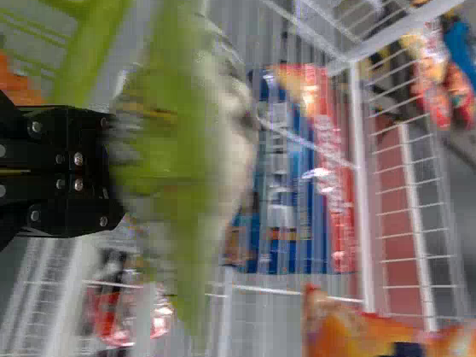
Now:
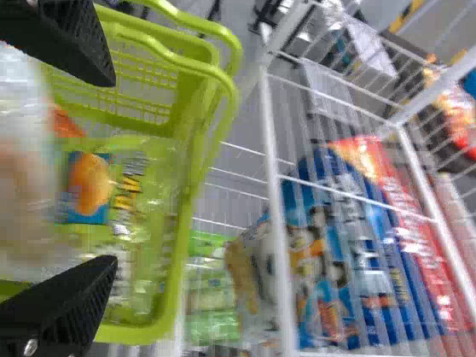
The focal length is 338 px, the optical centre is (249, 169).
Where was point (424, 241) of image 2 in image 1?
[339, 185]
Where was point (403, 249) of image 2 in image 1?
[317, 190]
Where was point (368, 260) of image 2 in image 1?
[279, 194]
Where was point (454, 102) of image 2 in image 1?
[428, 51]
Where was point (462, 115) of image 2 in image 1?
[431, 67]
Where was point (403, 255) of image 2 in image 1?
[314, 195]
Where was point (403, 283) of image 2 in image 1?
[304, 221]
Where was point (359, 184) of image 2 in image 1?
[288, 117]
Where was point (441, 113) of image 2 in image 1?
[411, 60]
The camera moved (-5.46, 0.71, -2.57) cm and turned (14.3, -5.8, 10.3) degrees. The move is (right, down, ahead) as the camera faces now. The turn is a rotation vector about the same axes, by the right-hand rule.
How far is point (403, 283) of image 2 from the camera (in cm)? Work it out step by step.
Same point in image 1: (304, 221)
Lens distortion: small
With the camera's turn undone = (304, 221) rotated by (-14.3, 5.8, -10.3) degrees = (362, 299)
Parallax in x = 362 - 403 = -41 px
Pixels from centre = 362 - 249 = 113 px
Depth = (focal length * move right - pixels from centre * move ahead) / parallax = (338 * (-5.46) - 113 * (-2.57)) / (-41) = (-1845.48 - (-290.41)) / (-41) = -1555.07 / (-41) = 37.9 cm
